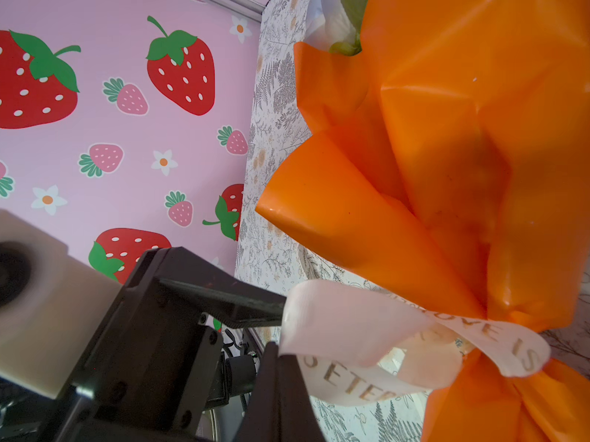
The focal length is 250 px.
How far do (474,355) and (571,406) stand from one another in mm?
33

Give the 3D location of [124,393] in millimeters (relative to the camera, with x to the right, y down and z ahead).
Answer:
(-77, 73, 108)

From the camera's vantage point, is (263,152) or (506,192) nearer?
(506,192)

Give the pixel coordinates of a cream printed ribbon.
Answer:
(351, 321)

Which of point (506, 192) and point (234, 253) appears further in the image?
point (234, 253)

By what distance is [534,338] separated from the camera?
121 millimetres

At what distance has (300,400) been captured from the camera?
6.7 centimetres

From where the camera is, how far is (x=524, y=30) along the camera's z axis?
101 mm

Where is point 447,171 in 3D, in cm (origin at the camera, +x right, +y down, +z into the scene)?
(8.4, -2.6, 14.4)

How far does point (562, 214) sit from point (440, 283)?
0.179ft

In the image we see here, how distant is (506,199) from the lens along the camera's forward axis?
11.3 cm

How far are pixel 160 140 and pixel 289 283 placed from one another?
1.600 ft

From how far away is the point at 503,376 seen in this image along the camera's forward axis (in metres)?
0.128

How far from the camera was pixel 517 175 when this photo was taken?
0.355ft

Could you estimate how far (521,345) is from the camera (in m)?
0.119

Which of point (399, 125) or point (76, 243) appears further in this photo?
point (76, 243)

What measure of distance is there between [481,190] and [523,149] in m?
0.035

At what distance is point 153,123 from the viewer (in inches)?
23.79
